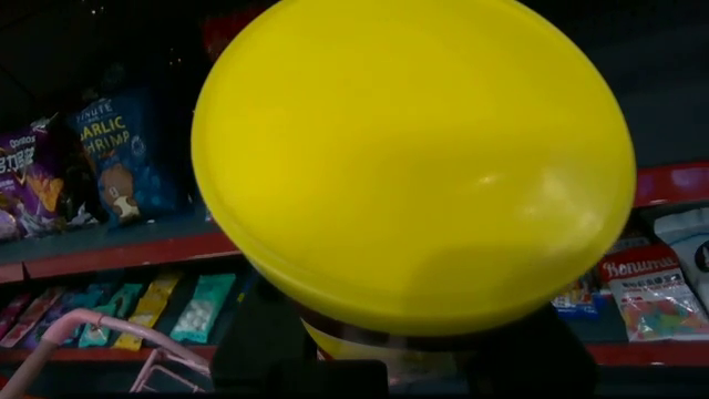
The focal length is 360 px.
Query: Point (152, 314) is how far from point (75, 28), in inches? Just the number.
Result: 29.2
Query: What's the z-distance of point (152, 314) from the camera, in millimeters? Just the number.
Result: 1027
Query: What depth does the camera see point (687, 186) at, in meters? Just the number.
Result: 0.353
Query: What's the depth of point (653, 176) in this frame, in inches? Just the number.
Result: 14.2
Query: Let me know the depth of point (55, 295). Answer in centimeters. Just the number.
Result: 122.5
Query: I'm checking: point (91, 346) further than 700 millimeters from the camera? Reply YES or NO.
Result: YES
